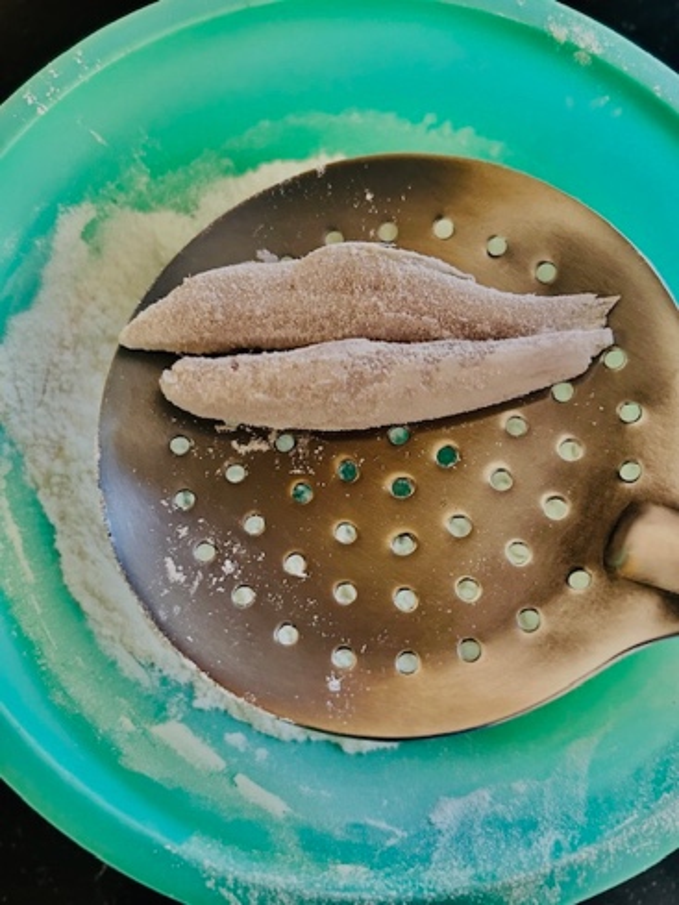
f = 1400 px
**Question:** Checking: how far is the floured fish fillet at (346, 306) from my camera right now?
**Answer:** 12.1 inches

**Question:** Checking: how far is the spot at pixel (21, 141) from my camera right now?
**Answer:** 13.7 inches

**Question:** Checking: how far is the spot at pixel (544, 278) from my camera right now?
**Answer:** 12.6 inches

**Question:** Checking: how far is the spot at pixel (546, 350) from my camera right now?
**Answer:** 11.9 inches

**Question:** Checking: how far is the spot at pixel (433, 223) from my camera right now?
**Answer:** 12.9 inches

